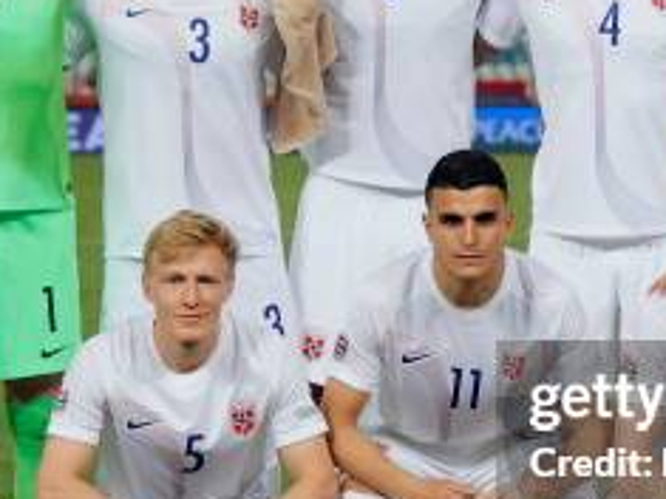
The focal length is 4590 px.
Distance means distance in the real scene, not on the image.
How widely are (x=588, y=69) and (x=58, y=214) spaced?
5.05 feet

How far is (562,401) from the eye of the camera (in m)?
12.1

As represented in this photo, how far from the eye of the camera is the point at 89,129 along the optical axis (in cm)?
5172

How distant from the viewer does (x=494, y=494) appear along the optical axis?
11.4 m

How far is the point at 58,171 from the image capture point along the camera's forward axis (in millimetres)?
12923

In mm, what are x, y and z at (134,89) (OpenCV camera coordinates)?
(-556, -449, 12868)

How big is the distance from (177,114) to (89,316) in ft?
44.6

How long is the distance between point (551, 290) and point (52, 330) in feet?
5.06

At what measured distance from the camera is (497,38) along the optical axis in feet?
43.8

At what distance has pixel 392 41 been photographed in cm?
1325

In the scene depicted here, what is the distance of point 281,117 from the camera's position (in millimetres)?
13164

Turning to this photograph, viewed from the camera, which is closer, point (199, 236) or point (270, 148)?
point (199, 236)

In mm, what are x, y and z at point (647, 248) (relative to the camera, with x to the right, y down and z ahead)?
(882, -4, 12866)

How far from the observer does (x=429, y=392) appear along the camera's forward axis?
12164 mm

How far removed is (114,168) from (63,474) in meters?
2.00

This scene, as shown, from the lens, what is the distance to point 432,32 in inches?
521

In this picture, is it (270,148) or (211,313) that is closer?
(211,313)

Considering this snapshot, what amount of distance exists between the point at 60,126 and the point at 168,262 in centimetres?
187

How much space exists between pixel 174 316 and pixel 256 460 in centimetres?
67

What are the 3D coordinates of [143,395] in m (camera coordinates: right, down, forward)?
(-0.48, 0.37, 11.56)
